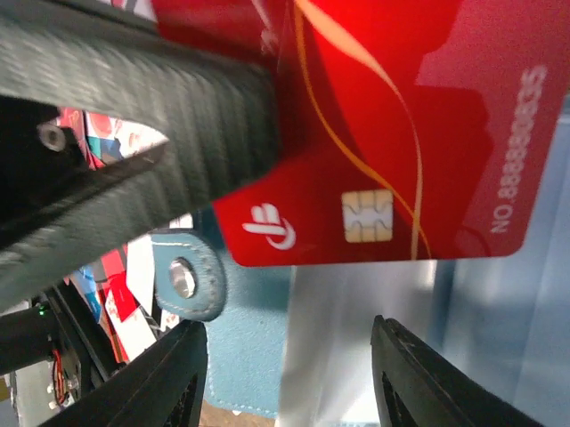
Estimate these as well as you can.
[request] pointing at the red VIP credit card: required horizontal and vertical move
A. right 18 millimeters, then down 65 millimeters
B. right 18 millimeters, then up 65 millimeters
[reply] B
